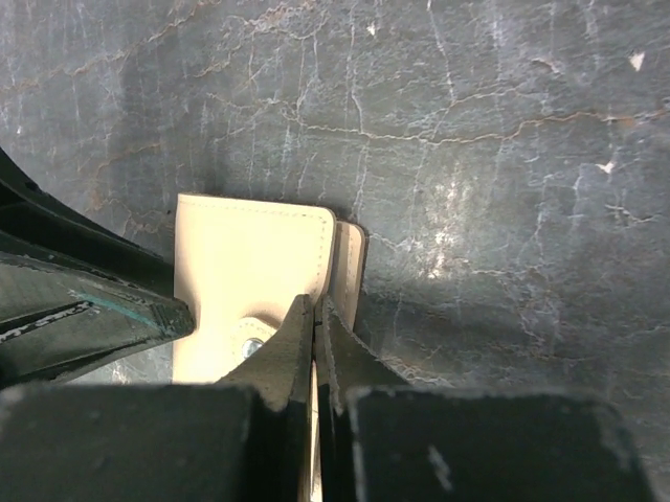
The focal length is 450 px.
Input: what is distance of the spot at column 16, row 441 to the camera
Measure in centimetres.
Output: I'd say 3.1 cm.
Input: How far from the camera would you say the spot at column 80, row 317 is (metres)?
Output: Maybe 0.158 m.
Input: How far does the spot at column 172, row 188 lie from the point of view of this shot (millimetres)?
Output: Depth: 203 mm.
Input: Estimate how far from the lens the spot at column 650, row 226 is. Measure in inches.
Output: About 4.1 in.
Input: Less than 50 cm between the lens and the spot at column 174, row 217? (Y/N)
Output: Y
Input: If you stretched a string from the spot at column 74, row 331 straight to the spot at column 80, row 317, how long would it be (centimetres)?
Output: Approximately 0.6 cm.
